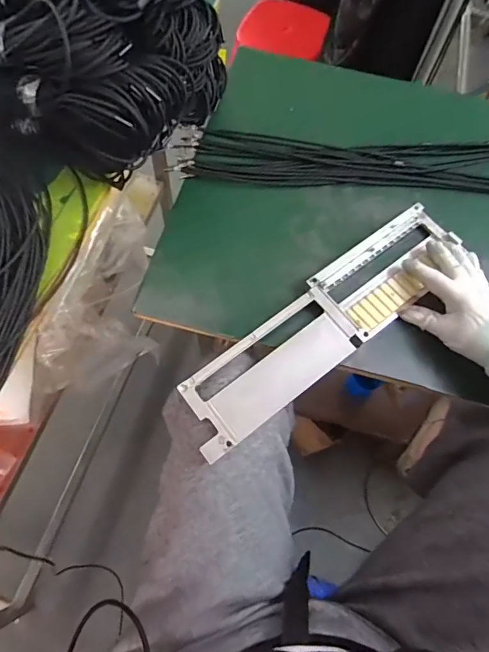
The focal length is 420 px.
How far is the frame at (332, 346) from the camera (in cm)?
49.1
